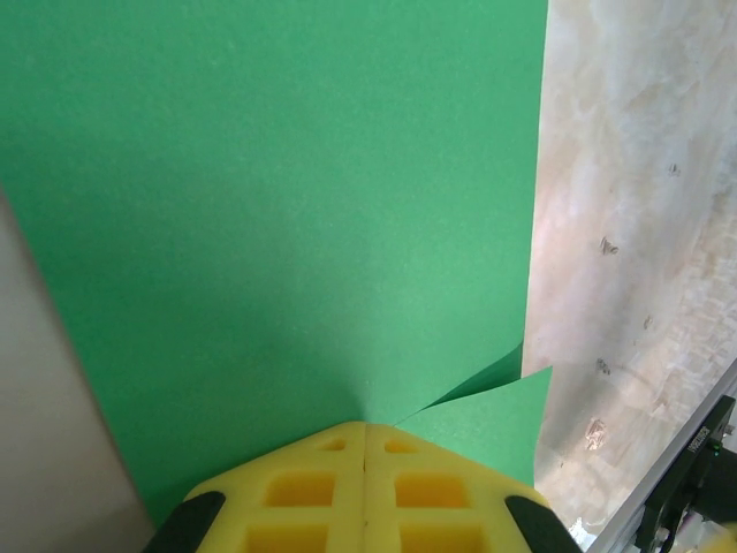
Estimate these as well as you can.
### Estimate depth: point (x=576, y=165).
Maybe 12.0 centimeters.

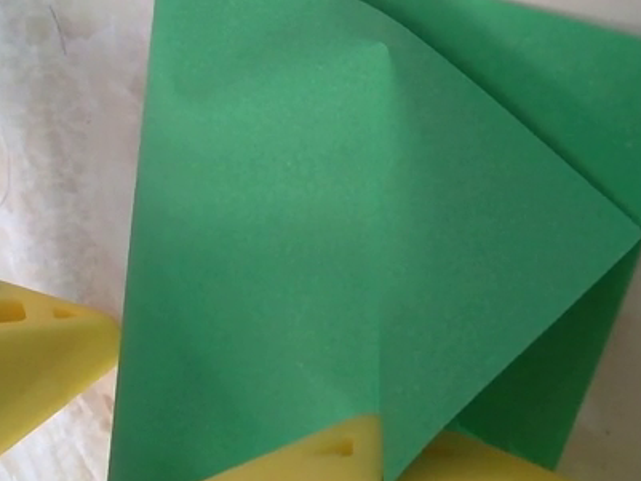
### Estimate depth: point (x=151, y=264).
Maybe 15.0 centimeters.

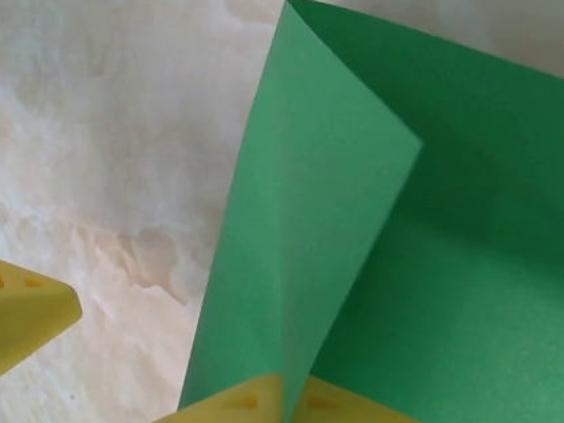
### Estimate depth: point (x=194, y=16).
Maybe 16.3 centimeters.

